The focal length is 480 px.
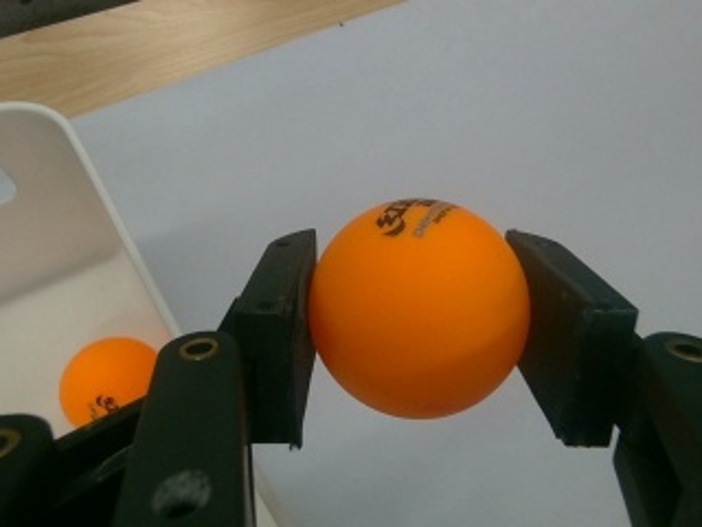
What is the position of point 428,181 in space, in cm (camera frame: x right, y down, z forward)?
(4.8, -5.1, 29.2)

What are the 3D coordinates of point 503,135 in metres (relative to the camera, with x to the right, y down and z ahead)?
(0.102, -0.086, 0.315)

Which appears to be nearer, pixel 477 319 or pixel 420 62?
pixel 477 319

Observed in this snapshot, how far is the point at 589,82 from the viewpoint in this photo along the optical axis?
346mm

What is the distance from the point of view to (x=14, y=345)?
22.1cm

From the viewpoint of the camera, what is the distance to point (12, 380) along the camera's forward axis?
215 mm

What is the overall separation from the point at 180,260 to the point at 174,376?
0.652 ft

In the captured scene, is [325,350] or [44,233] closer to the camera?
[325,350]

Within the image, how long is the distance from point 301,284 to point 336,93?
0.828 feet

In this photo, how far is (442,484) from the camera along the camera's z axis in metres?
0.22

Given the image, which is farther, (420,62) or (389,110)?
(420,62)

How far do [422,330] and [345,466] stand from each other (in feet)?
0.54

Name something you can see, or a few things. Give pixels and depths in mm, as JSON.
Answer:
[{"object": "orange ball", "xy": [420, 308], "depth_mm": 78}]

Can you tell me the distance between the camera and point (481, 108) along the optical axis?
322 millimetres

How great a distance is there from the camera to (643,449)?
0.07 metres

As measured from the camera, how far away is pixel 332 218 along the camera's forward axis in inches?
10.78

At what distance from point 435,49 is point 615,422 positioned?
31.9 cm

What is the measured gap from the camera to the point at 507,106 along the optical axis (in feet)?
1.07
